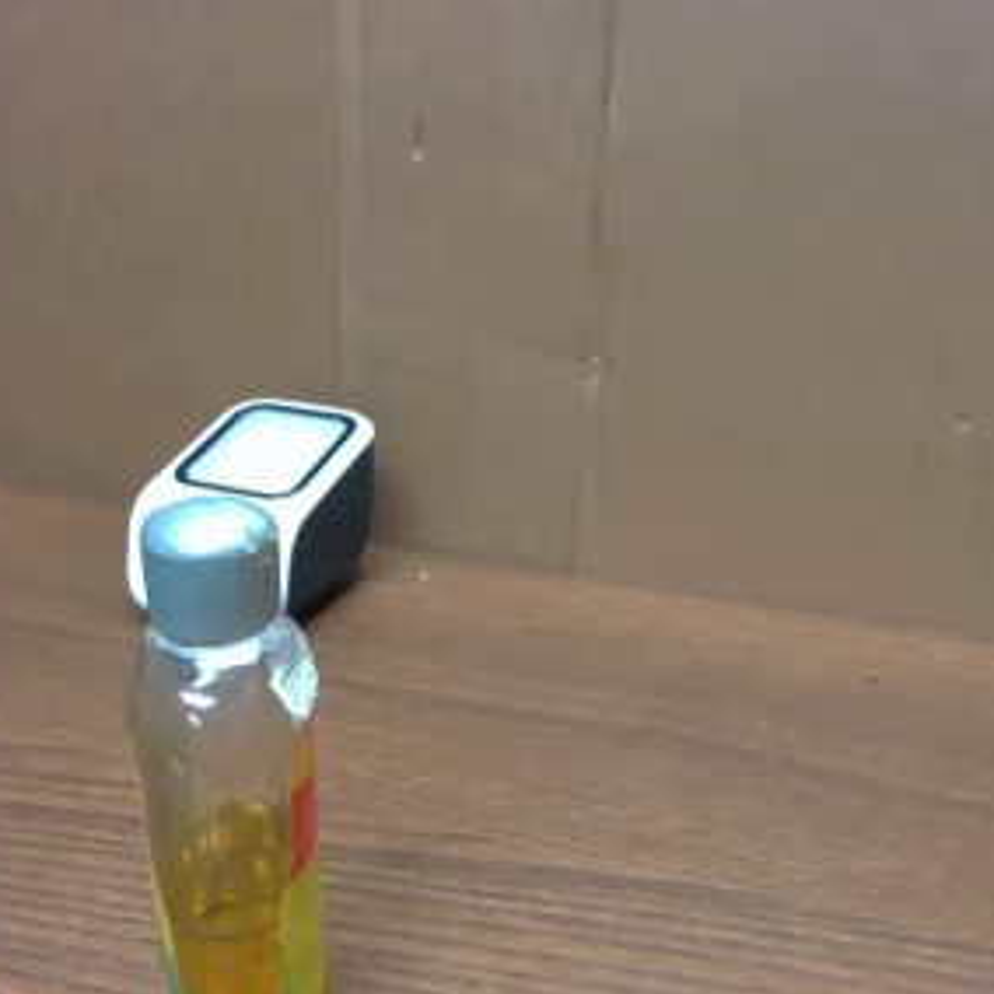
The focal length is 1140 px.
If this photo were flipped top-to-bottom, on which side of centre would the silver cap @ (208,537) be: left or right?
left
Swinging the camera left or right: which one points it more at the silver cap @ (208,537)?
left
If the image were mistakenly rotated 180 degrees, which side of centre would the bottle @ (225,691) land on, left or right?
right
